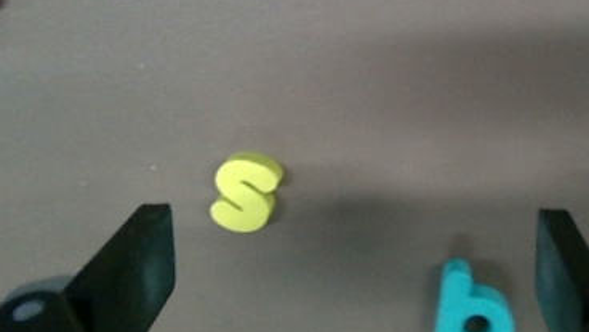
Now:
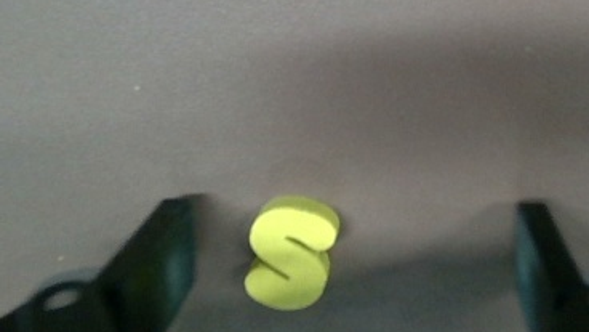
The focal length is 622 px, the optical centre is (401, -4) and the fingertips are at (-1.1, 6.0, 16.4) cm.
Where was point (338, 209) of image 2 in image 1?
[285, 163]
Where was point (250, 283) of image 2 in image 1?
[214, 211]
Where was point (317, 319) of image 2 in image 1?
[268, 241]
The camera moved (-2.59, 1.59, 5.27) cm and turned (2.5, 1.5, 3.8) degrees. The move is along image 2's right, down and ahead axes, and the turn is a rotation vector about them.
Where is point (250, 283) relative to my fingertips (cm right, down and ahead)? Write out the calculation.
In image 1: (214, 211)
Lens distortion: small
With the camera's turn undone = (214, 211) rotated by (-2.5, -1.5, -3.8) degrees = (209, 257)
Disparity in x = 209 - 250 = -41 px
Pixels from centre = 209 - 401 = -192 px
Depth = (focal length * move right - pixels from centre * move ahead) / disparity = (622 * (-2.59) - (-192) * 5.27) / (-41) = (-1610.98 - (-1011.84)) / (-41) = -599.14 / (-41) = 14.6 cm
Right of the camera = (x - centre x) * depth / focal length = (250 - 401) * 14.6 / 622 = -3.5 cm
Down from the camera = (y - centre y) * depth / focal length = (283 - (-4)) * 14.6 / 622 = 6.7 cm
Offset = (right, down, depth) - fingertips = (-3.5, 6.7, 14.6) - (-1.1, 6.0, 16.4) = (-2.4, 0.7, -1.8) cm
Would the fingertips close on that exact spot? maybe
